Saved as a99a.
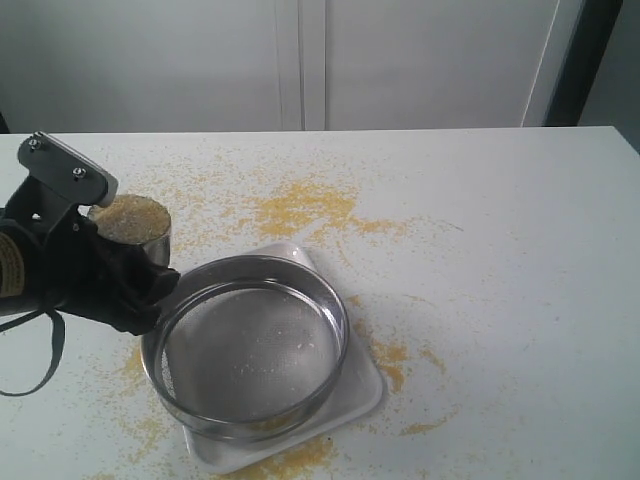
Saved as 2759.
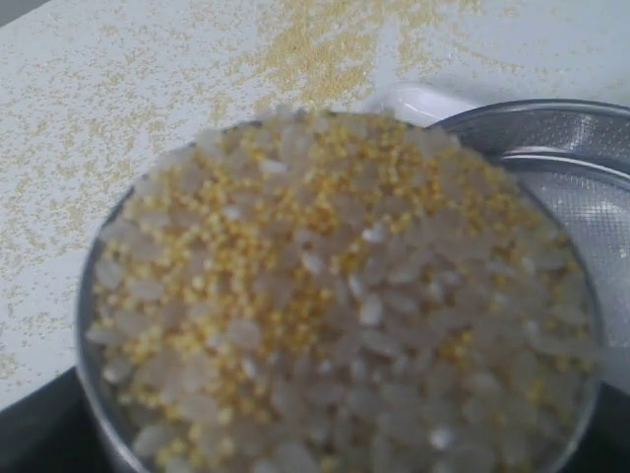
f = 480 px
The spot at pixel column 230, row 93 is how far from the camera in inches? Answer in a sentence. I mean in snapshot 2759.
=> In camera coordinates, the spot at pixel column 230, row 93 has a depth of 14.2 inches.
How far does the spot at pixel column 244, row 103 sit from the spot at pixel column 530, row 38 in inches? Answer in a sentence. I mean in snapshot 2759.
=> In the real scene, the spot at pixel column 530, row 38 and the spot at pixel column 244, row 103 are separated by 8.0 inches, point to point.
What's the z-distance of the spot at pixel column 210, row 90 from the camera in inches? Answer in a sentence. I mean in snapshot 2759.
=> The camera is separated from the spot at pixel column 210, row 90 by 14.4 inches.
